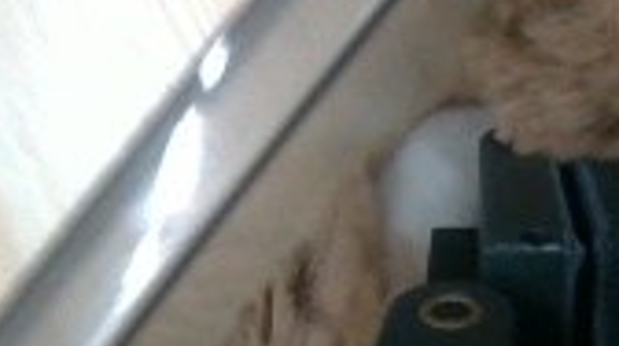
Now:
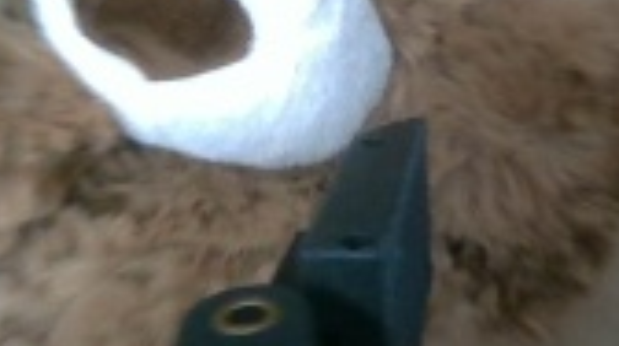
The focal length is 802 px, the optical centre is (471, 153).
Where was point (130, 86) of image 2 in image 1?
out of view
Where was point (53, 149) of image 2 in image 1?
out of view
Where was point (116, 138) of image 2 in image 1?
out of view
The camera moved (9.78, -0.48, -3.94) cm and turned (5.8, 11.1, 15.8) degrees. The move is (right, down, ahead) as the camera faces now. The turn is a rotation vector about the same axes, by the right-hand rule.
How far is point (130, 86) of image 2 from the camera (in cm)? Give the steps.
Same point in image 1: out of view, so can't triangulate
Estimated depth ~ 12.9 cm
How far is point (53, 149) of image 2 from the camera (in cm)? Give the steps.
Same point in image 1: out of view, so can't triangulate
Estimated depth ~ 13.3 cm
